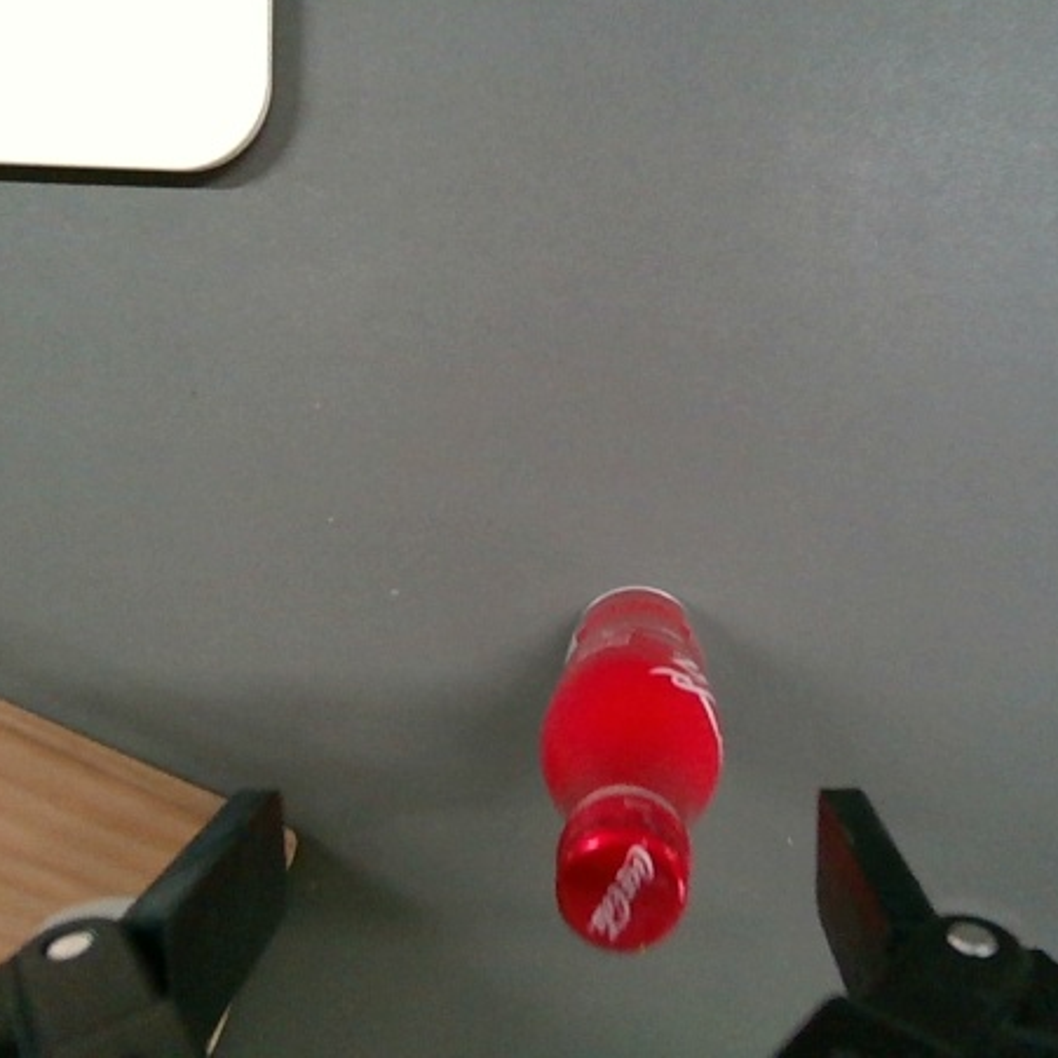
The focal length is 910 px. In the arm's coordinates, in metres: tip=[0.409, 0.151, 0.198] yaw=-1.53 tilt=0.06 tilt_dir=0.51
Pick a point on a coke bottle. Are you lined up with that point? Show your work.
Coke bottle: at (634, 742)
Going straight down, the gripper lands at: (589, 588)
Gap right in the image ≈ 0.016 m
Gap up in the image ≈ -0.015 m
Image right, in the arm's axes = (cos(yaw), sin(yaw)) = (cos(-1.53), sin(-1.53)) = (0.041, -0.999)
Image up, in the arm's axes = (-sin(yaw), cos(yaw)) = (0.999, 0.041)
Move = gap right · image right + gap up · image up = 0.016 · (0.041, -0.999) + (-0.015) · (0.999, 0.041) = (-0.014, -0.017) m
Target = tip + move = (0.409, 0.151) + (-0.014, -0.017) = (0.395, 0.134) m
Distance to move = √((-0.014)² + (-0.017)²) = 0.022 m
Lined up (within 0.02 m)? 0.022 ≥ 0.02, so no
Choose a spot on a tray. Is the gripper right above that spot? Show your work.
Tray: at (48, 50)
Going straight down, the gripper lands at: (589, 588)
Gap right in the image ≈ -0.202 m
Gap up in the image ≈ 0.213 m
Image right, in the arm's axes = (cos(yaw), sin(yaw)) = (cos(-1.53), sin(-1.53)) = (0.041, -0.999)
Image up, in the arm's axes = (-sin(yaw), cos(yaw)) = (0.999, 0.041)
Move = gap right · image right + gap up · image up = -0.202 · (0.041, -0.999) + 0.213 · (0.999, 0.041) = (0.205, 0.211) m
Target = tip + move = (0.409, 0.151) + (0.205, 0.211) = (0.614, 0.362) m
Distance to move = √(0.205² + 0.211²) = 0.294 m
Lined up (within 0.02 m)? 0.294 ≥ 0.02, so no
